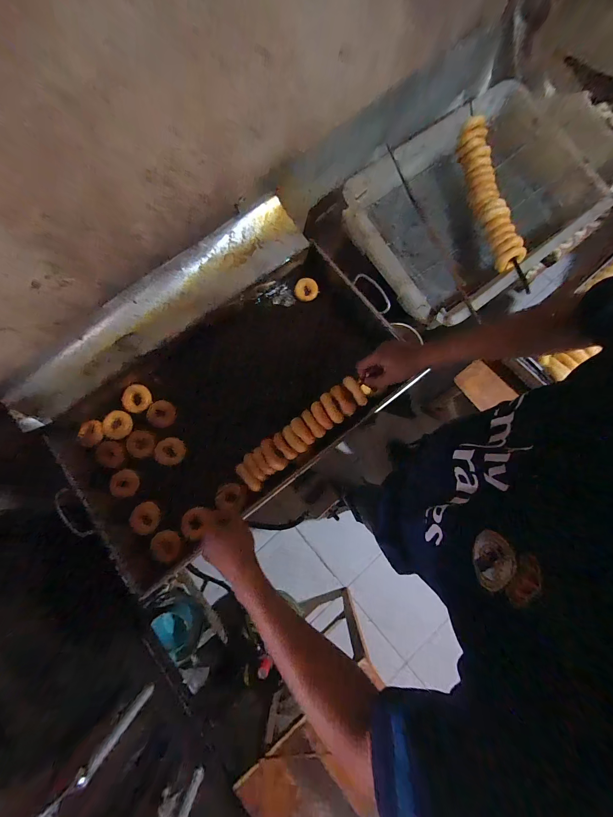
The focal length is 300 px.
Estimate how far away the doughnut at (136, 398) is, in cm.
82.4
